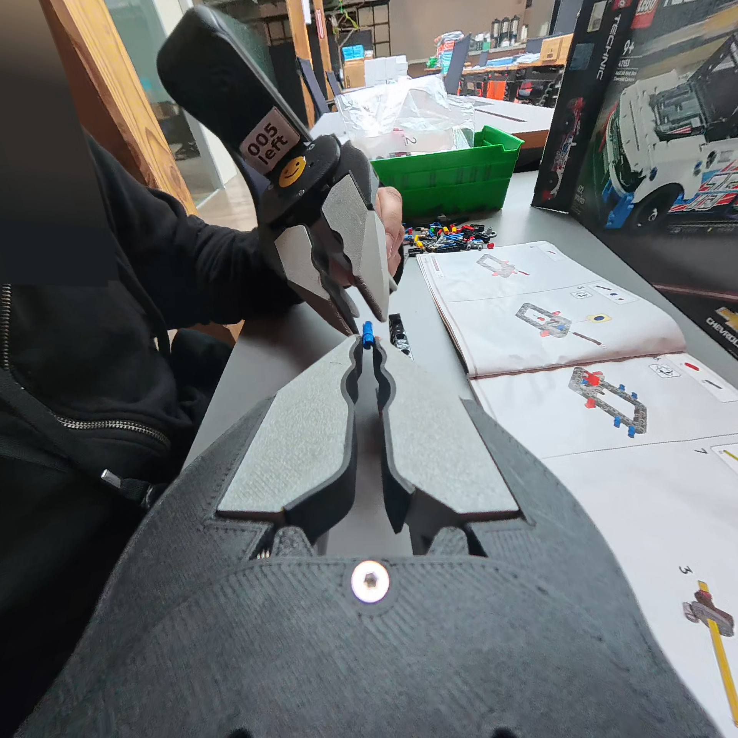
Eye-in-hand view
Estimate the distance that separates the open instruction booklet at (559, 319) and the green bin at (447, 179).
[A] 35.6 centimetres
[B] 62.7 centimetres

A

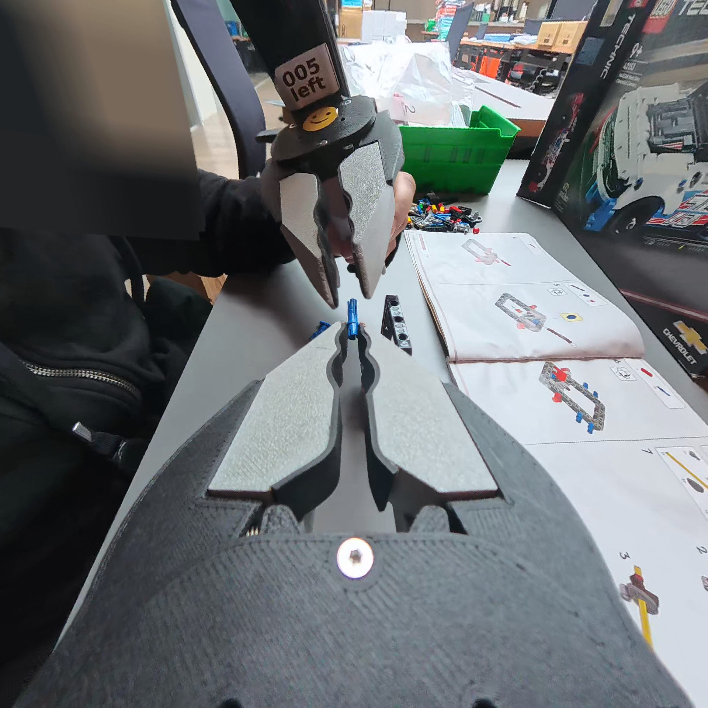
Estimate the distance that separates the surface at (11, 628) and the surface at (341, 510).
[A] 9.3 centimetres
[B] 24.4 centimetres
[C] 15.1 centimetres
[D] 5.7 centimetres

B

